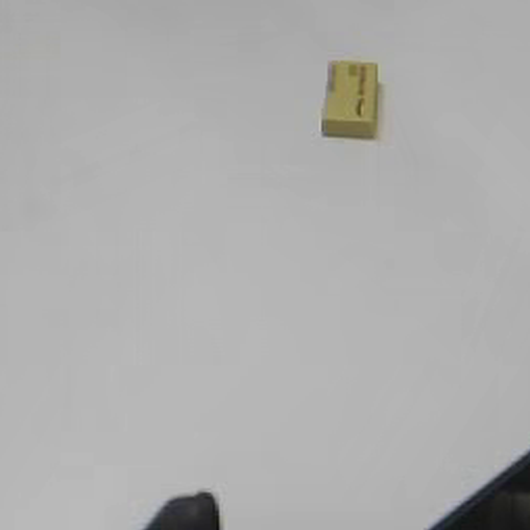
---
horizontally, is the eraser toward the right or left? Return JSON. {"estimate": "right"}
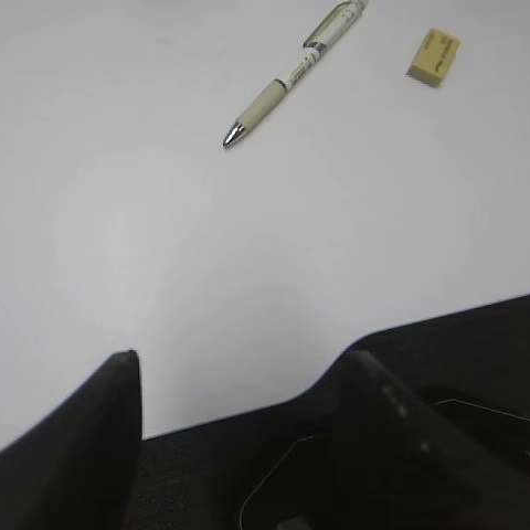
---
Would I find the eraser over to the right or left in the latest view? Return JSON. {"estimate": "right"}
